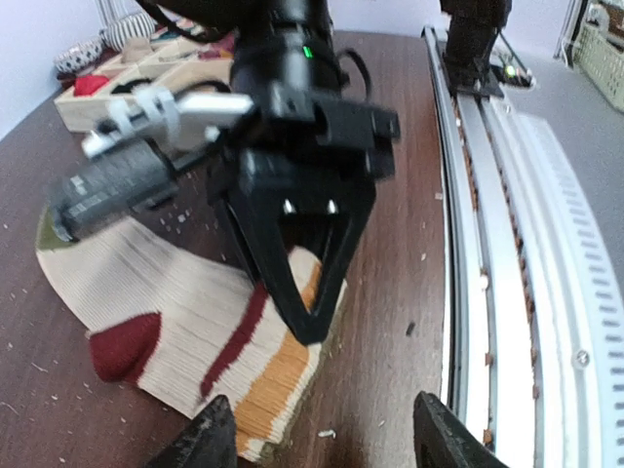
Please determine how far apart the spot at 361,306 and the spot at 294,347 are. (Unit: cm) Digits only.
5.5
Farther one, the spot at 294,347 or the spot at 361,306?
spot at 361,306
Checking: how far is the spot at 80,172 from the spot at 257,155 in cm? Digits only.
6.9
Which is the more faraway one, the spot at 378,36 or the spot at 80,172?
spot at 378,36
